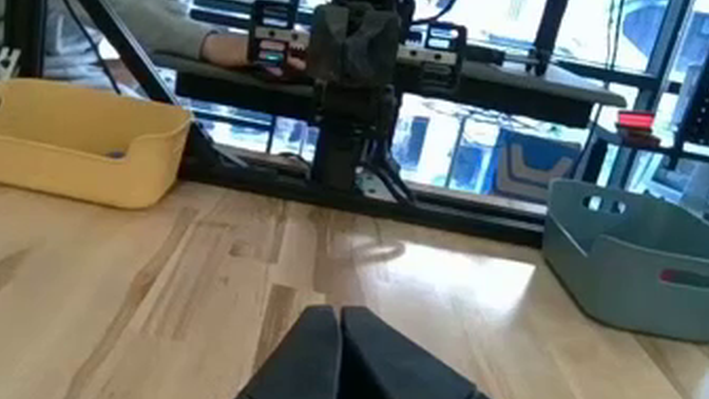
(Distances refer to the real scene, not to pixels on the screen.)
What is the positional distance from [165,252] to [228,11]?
2.849 meters

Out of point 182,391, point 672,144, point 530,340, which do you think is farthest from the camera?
point 672,144

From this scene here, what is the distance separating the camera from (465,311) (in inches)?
22.99

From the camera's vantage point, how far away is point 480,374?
0.488 meters

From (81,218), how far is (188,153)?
7.08 inches

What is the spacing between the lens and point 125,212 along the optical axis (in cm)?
62.4

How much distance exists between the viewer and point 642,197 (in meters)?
0.776

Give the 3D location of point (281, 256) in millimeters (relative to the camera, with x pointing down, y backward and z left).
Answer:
(51, -607, 66)

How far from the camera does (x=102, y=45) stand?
2.525 feet

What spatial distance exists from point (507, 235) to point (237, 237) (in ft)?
1.036

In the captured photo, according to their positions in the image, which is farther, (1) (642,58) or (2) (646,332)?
(1) (642,58)

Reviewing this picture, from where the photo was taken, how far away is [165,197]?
2.244 feet

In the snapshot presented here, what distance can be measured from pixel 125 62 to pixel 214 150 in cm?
13.4

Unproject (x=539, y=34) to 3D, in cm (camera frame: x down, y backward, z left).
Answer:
(-35.1, -153.1, -38.8)

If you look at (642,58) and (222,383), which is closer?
(222,383)

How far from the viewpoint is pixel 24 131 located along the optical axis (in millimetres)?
702

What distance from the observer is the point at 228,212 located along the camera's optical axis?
0.683m

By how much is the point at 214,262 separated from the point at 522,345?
0.254 meters

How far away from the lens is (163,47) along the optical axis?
110.3 cm

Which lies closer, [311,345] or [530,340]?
[311,345]

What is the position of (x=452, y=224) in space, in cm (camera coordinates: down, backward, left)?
(2.8, -77.8, -10.6)

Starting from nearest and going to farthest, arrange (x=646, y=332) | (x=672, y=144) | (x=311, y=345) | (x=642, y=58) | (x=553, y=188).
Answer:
(x=311, y=345), (x=646, y=332), (x=553, y=188), (x=672, y=144), (x=642, y=58)

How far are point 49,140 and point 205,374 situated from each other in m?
0.423
